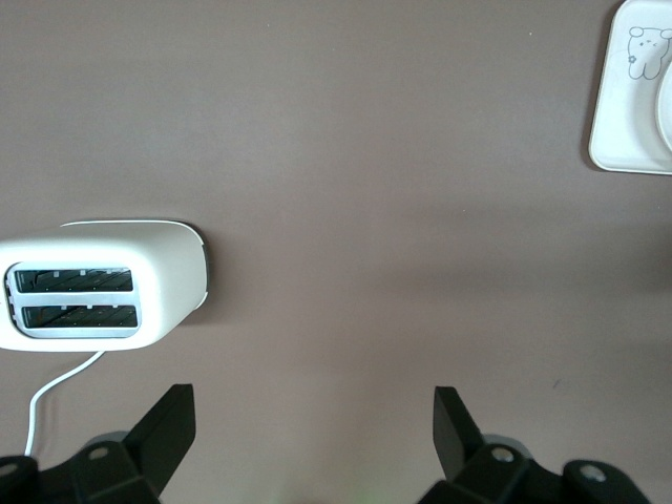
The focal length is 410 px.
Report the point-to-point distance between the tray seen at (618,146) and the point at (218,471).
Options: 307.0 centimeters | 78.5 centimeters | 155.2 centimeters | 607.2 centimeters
78.5 centimeters
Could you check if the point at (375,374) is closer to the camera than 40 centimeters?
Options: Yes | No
No
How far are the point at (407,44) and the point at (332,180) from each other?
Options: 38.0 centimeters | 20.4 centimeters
20.4 centimeters
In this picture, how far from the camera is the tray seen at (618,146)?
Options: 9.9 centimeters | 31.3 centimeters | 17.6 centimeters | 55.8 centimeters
55.8 centimeters
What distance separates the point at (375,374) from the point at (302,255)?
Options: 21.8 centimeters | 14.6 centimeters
21.8 centimeters
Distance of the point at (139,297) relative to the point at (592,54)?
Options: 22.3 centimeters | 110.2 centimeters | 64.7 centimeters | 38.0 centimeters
64.7 centimeters
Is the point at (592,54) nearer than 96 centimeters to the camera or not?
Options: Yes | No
Yes
